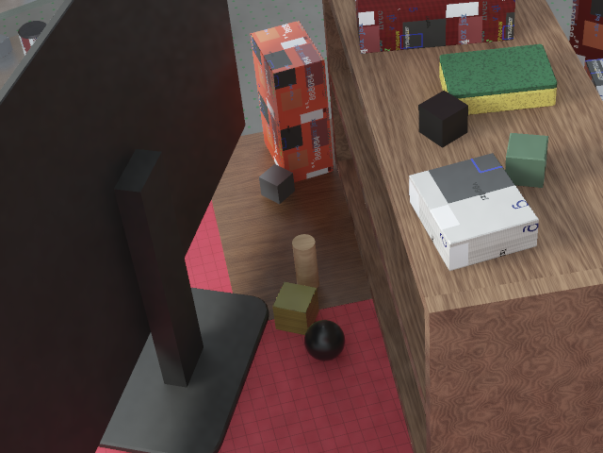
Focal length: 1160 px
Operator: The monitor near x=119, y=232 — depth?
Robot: 103.7 centimetres.
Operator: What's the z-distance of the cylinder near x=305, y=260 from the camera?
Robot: 125.2 centimetres.
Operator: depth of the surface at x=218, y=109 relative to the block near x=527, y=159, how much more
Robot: 32.1 centimetres.
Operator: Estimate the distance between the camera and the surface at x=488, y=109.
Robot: 103.2 centimetres.
